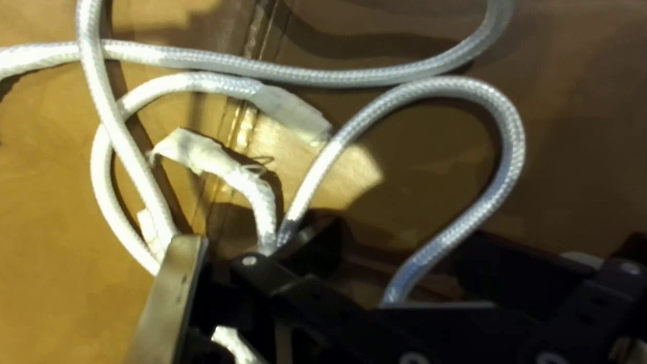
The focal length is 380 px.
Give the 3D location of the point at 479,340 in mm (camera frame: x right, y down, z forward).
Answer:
(34, 35, 83)

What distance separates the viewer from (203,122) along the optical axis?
142mm

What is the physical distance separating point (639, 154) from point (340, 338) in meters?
0.124

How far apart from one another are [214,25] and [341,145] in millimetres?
62

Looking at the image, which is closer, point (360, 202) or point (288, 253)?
point (288, 253)

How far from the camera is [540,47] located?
0.126 meters

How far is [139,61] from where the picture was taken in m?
0.138

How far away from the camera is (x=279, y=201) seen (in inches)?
5.72

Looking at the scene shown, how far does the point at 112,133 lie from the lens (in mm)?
137

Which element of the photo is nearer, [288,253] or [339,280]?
[288,253]

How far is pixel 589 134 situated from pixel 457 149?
1.73 inches

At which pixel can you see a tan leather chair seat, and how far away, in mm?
(56, 316), 163 mm

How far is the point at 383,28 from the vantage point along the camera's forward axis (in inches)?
5.12

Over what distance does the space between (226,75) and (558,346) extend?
0.123 meters

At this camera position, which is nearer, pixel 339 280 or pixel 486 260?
pixel 486 260

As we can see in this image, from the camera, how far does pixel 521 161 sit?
0.130 m

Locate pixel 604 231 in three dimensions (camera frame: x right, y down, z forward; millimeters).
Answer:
(100, 18, 136)

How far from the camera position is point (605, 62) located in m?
0.126
